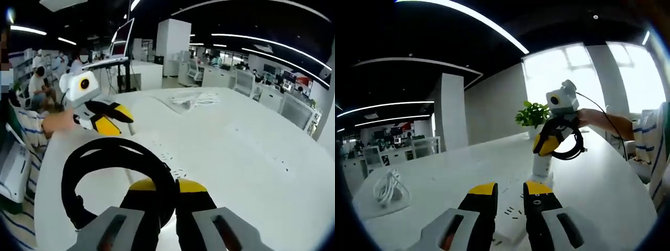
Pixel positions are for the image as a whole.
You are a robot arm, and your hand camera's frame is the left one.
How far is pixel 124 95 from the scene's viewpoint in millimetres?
610

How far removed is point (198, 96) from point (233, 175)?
1.190 feet

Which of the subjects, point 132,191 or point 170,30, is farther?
point 170,30

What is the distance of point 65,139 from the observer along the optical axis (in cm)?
27.2

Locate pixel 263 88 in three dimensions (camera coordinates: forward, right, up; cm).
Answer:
(165.0, 173.0, 67.2)

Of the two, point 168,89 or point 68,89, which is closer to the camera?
point 68,89

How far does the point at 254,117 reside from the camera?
1.589ft

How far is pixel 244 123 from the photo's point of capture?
0.423m

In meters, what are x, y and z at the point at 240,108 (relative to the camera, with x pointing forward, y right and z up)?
(0.555, 0.381, 0.087)

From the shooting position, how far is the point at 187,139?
0.336 meters

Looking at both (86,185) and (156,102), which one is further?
(156,102)

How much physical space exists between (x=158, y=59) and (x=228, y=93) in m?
4.285

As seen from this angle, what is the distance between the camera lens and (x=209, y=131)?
0.370 m

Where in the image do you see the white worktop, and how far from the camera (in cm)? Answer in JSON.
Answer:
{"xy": [263, 167], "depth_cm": 24.2}

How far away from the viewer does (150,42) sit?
4.410 metres

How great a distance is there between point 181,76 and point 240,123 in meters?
3.662

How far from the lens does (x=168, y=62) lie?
413.4 centimetres

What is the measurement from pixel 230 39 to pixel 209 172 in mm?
5590
